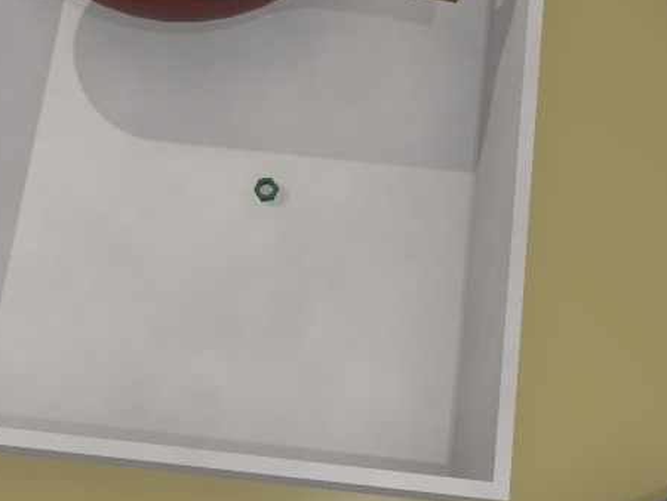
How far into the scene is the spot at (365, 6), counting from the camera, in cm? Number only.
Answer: 50
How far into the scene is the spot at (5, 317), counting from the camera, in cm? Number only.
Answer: 46
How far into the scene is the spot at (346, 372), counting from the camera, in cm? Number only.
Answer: 45
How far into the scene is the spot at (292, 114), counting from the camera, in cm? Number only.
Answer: 48
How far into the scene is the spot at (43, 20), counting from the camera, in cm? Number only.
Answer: 49
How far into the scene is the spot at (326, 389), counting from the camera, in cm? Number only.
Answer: 45
